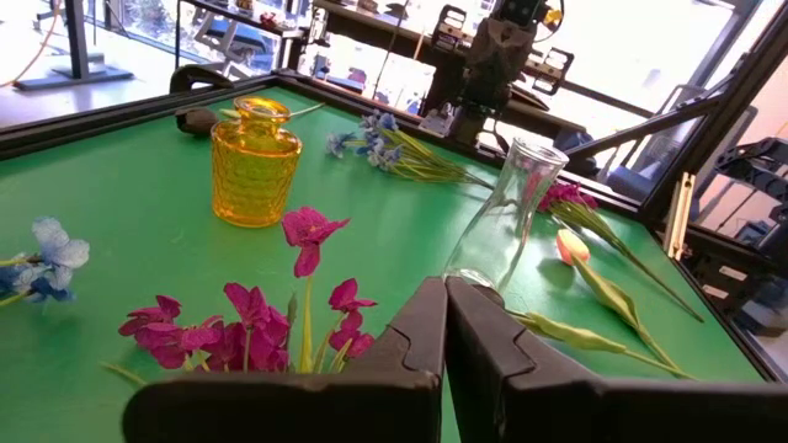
Is the yellow vase closer to the image's left edge than to its right edge?
Answer: yes
Of the two sideways gaps around the yellow vase, is the gap to the left border the smaller one?
Answer: yes
